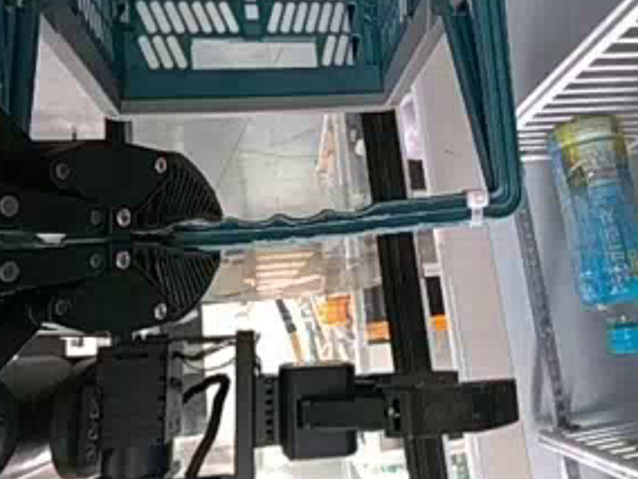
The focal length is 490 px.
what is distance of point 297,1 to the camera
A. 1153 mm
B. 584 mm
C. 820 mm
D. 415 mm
D
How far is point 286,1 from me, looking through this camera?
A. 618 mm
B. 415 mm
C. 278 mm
B
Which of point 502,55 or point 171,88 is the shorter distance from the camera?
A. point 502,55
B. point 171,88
A
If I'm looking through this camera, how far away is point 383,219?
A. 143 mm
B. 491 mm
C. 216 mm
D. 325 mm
C
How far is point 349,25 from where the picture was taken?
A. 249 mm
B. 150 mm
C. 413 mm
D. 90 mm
C
